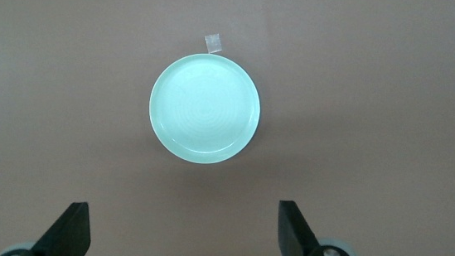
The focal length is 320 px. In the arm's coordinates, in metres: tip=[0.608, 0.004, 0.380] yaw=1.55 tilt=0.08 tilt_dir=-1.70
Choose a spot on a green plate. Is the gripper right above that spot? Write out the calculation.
Green plate: at (204, 98)
Spot straight below the gripper: (215, 105)
Error right in the picture: about -0.019 m
Error up in the picture: about 0.014 m
Picture right, in the arm's axes = (cos(yaw), sin(yaw)) = (cos(1.55), sin(1.55)) = (0.021, 1.000)
Picture up, in the arm's axes = (-sin(yaw), cos(yaw)) = (-1.000, 0.021)
Move = error right * picture right + error up * picture up = -0.019 * (0.021, 1.000) + 0.014 * (-1.000, 0.021) = (-0.014, -0.019) m
Target = tip + move = (0.608, 0.004) + (-0.014, -0.019) = (0.594, -0.015) m
Distance to move = sqrt((-0.014)^2 + (-0.019)^2) = 0.024 m
Lined up (within 0.02 m)? 0.024 >= 0.02, so no
